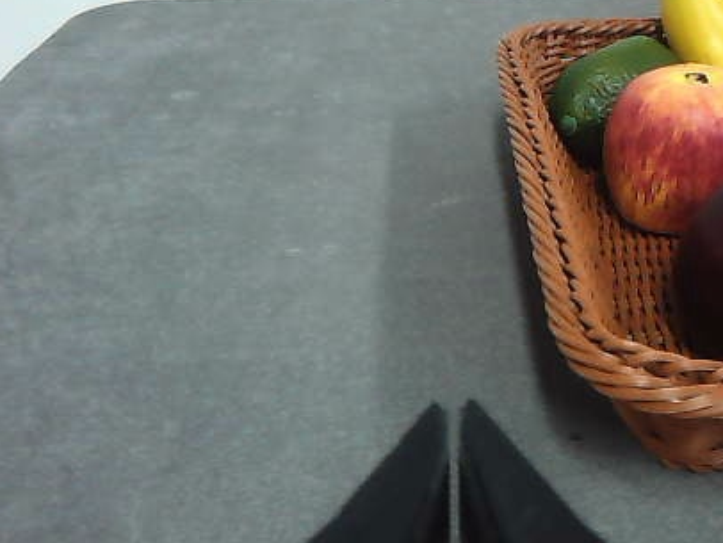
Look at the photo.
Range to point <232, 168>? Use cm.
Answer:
45.1 cm.
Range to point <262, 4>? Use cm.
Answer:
69.7 cm.
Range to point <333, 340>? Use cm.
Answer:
32.3 cm.
